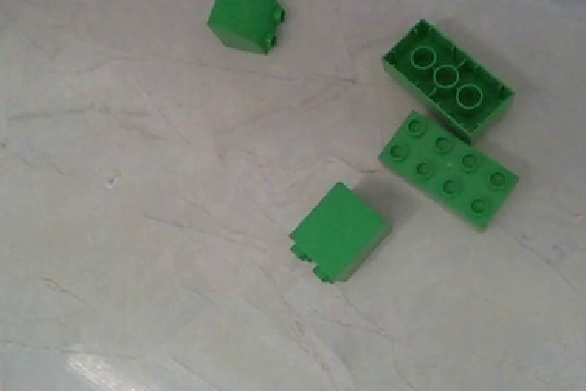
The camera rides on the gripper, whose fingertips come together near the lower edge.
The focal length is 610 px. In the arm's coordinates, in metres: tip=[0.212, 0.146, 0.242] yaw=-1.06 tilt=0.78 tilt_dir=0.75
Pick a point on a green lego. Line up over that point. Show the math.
Green lego: at (343, 230)
Going straight down, the gripper lands at: (397, 345)
Error right in the picture: about -0.021 m
Error up in the picture: about 0.055 m
Picture right, in the arm's axes = (cos(yaw), sin(yaw)) = (cos(-1.06), sin(-1.06)) = (0.489, -0.872)
Picture up, in the arm's axes = (-sin(yaw), cos(yaw)) = (0.872, 0.489)
Move = error right * picture right + error up * picture up = -0.021 * (0.489, -0.872) + 0.055 * (0.872, 0.489) = (0.038, 0.045) m
Goal = tip + move = (0.212, 0.146) + (0.038, 0.045) = (0.250, 0.191) m
Length of the move = sqrt(0.038^2 + 0.045^2) = 0.059 m
Lined up before the move (within 0.02 m)? 0.059 >= 0.02, so no
